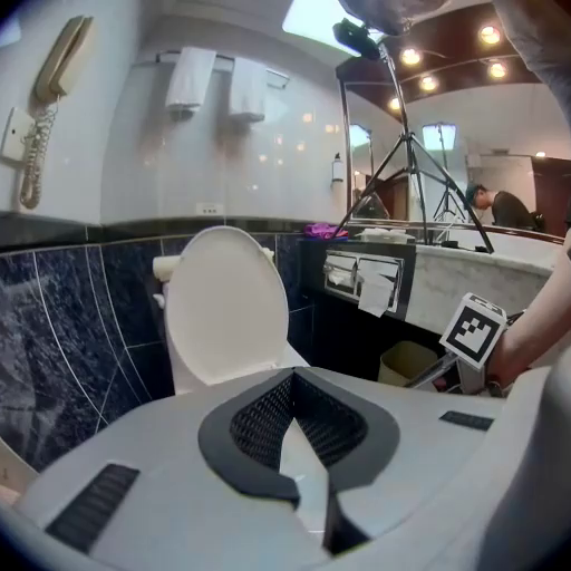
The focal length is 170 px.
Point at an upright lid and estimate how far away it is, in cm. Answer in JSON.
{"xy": [221, 296], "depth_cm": 45.5}
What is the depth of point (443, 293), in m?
0.34
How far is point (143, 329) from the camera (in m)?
0.52
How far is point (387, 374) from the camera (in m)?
0.58
